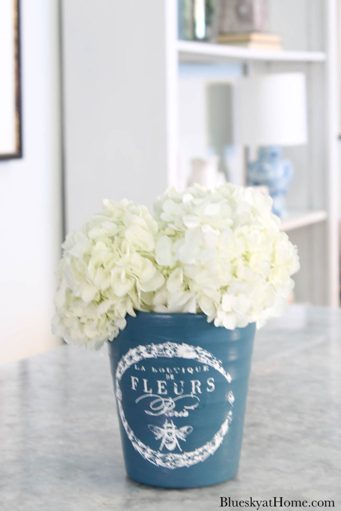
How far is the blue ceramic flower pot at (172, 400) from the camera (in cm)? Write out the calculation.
Edges: (181, 314), (181, 488)
True span ≈ 15.1 cm
Span in the image = 488 - 314 = 174 px
Focal length ≈ 1220 px
Distance = focal length × true span / span in the image = 1220 × 15.1 / 174 = 105.9 cm
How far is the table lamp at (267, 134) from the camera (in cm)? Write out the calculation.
Edges: (277, 73), (277, 215)
True span ≈ 33.3 cm
Span in the image = 215 - 73 = 142 px
Distance = focal length × true span / span in the image = 1220 × 33.3 / 142 = 286.1 cm
